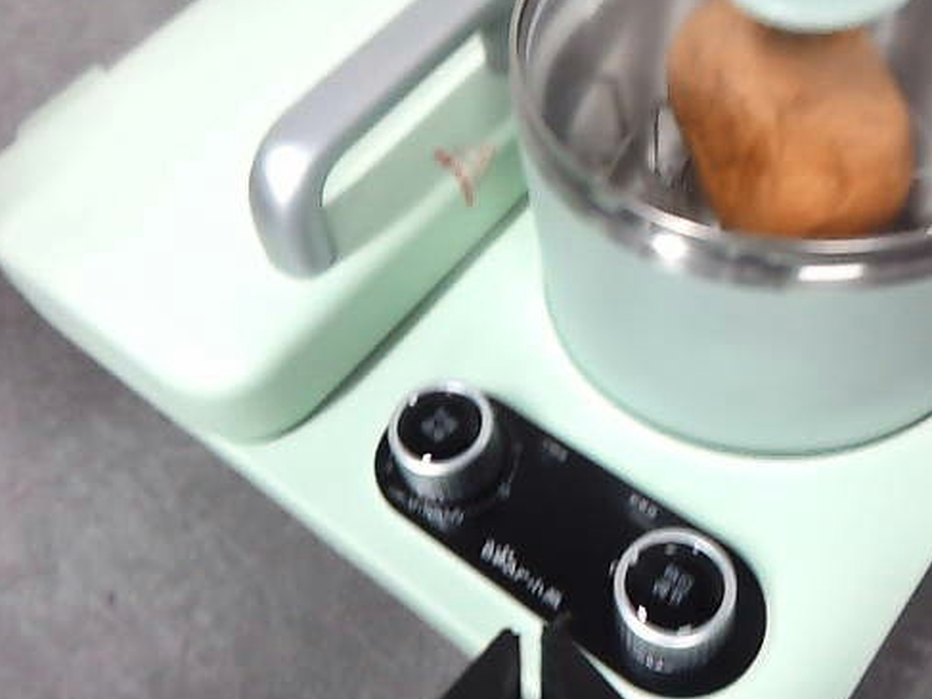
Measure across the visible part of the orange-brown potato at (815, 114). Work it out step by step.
True size ≈ 6.6 cm
Opposite edges: (674, 114), (908, 114)
Size in the image = 908 − 674 = 234 px
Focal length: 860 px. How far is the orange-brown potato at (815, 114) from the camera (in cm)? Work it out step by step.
Distance = focal length × true size ÷ size in the image = 860 × 6.6 ÷ 234 = 24.3 cm
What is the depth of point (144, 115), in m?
0.332
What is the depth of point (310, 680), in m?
0.308
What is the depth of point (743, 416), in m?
0.252
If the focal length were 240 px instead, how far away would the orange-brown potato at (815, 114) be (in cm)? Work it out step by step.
Distance = focal length × true size ÷ size in the image = 240 × 6.6 ÷ 234 = 6.8 cm
